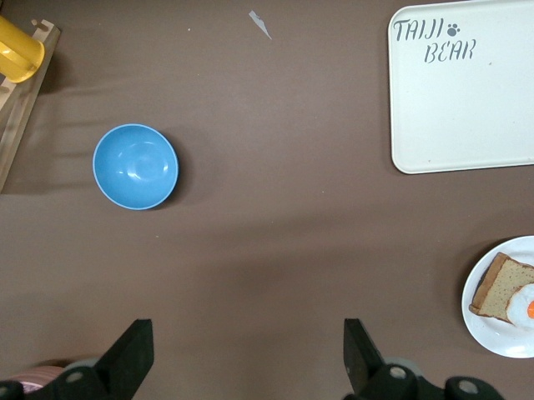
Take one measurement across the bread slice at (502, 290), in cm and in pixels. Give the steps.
True size ≈ 10.4 cm
Endpoints: (488, 316), (518, 262)
Apparent size = √((518 - 488)² + (316 - 262)²) = 62 px
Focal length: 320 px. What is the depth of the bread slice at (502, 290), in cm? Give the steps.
Distance from the camera = focal length · true size / apparent size = 320 · 10.4 / 62 = 53.7 cm
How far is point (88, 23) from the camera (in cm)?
52.6
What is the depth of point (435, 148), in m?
0.543
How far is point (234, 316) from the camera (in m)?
0.591
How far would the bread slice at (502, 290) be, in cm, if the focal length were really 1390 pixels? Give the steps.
Distance from the camera = focal length · true size / apparent size = 1390 · 10.4 / 62 = 233.2 cm
